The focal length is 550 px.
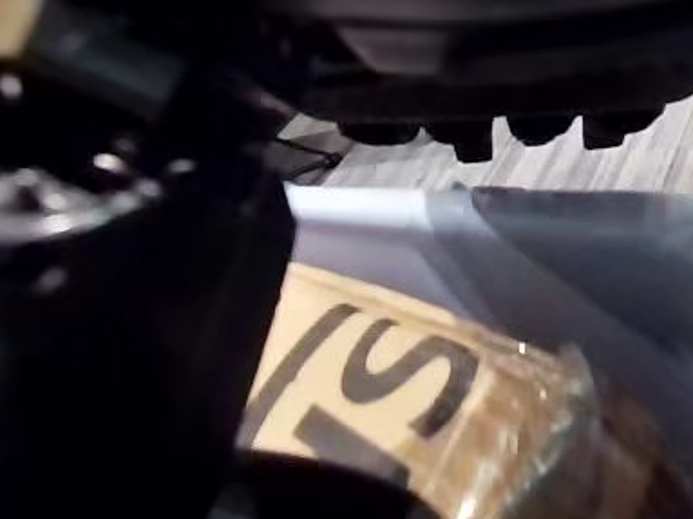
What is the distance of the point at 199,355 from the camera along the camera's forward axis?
0.078 meters

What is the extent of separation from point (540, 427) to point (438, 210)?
0.080 m

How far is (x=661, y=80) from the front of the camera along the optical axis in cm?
6.9

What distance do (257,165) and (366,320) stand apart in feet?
0.355

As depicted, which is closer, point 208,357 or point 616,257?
point 208,357

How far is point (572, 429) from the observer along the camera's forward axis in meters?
0.122

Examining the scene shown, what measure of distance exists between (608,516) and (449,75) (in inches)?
4.52

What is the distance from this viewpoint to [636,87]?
0.069 metres

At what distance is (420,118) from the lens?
0.063 metres

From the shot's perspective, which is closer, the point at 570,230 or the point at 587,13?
the point at 587,13

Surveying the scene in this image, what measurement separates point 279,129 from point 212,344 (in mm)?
31

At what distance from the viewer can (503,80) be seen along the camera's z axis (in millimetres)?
58

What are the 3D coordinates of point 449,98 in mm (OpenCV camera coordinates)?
(11, -18, 59)

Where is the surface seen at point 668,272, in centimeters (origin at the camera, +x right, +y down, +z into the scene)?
(8.0, 0.4, 12.4)

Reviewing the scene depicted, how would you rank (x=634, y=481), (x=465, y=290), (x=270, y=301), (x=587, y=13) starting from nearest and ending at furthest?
(x=587, y=13), (x=270, y=301), (x=634, y=481), (x=465, y=290)

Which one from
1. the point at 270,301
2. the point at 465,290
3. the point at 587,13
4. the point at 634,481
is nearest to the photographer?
the point at 587,13

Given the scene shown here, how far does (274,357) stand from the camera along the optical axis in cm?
17.2

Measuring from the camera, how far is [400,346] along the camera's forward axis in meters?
0.150

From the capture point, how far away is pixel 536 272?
15.6cm

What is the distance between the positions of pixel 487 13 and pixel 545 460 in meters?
0.100

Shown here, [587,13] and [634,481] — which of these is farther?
[634,481]

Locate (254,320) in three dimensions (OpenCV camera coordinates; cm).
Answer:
(-1.3, 0.9, 8.1)

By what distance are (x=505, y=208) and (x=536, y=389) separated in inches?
2.30
